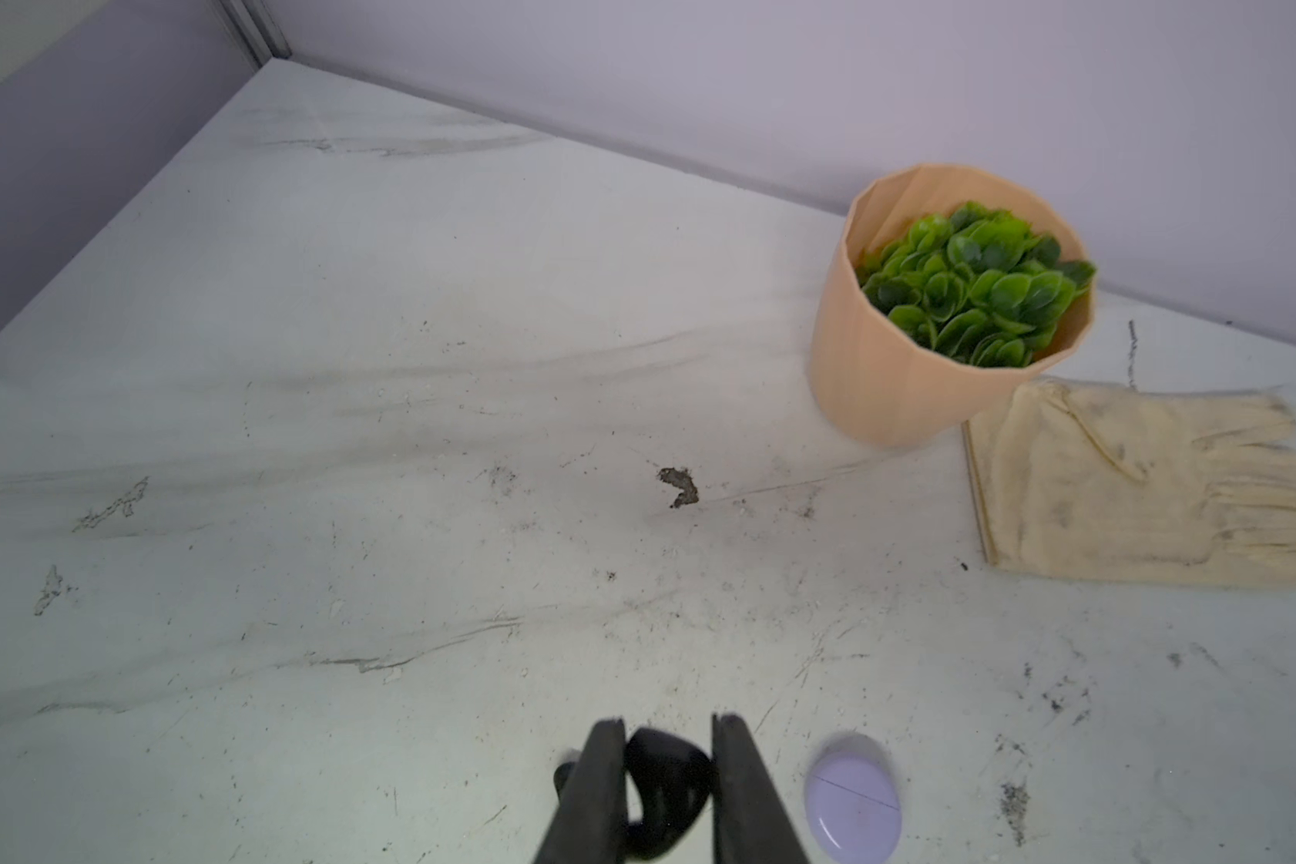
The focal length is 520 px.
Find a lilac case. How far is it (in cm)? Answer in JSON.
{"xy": [854, 800], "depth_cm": 27.0}
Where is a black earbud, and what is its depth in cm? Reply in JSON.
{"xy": [666, 788], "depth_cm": 9.4}
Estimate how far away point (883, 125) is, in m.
0.414
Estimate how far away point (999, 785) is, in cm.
29.3
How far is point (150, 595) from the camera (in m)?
0.321
